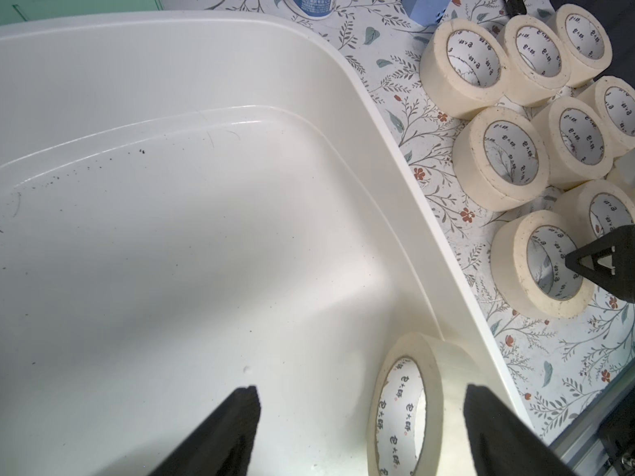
> Estimate how far the on-edge roll at (441, 382) sits to the left or right of the gripper tips.
Estimate: 2 inches right.
> Check the distance from my fingertips to the pinched roll at (511, 259).
roughly 11 inches
> How far is it, along the gripper's heading, from the fingertips to the on-edge roll at (441, 382)?
Around 2 inches forward.
